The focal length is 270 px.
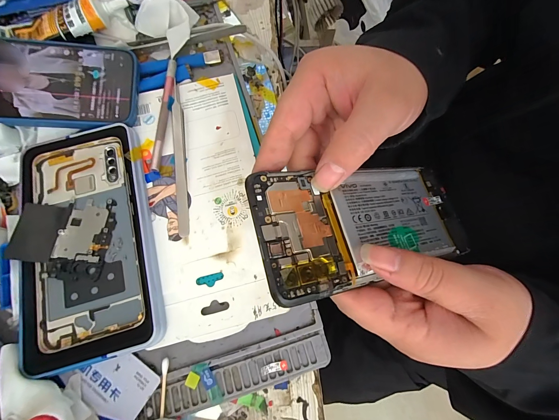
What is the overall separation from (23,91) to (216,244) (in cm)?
21.9

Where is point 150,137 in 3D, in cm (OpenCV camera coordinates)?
(-12.2, -6.9, 25.4)

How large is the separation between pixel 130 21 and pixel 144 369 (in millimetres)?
331

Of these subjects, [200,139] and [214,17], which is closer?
[200,139]

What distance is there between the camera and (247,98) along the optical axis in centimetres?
27.5

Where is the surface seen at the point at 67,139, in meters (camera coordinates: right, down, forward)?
(-0.188, -0.063, 0.237)

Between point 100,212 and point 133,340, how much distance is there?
106 mm

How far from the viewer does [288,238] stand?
140 millimetres

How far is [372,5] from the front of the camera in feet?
2.22

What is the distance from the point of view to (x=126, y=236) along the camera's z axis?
21.7cm

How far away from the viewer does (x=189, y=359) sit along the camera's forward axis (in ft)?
0.67

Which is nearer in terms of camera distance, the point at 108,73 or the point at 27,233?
the point at 27,233

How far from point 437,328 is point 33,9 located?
43.4 centimetres

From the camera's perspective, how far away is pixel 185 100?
26.5 cm

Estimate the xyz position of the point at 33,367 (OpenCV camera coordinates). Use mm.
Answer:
(-171, 109, 186)

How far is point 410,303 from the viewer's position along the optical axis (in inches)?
5.91

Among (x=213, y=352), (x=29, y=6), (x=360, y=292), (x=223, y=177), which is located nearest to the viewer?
(x=360, y=292)

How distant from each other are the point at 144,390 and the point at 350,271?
0.17 m

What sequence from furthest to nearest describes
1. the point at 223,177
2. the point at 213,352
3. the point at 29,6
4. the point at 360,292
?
the point at 29,6 > the point at 223,177 > the point at 213,352 > the point at 360,292

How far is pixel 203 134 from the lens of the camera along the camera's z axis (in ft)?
0.83

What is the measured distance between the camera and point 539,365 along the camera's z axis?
141mm

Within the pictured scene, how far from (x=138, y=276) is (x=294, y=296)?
14.1 cm
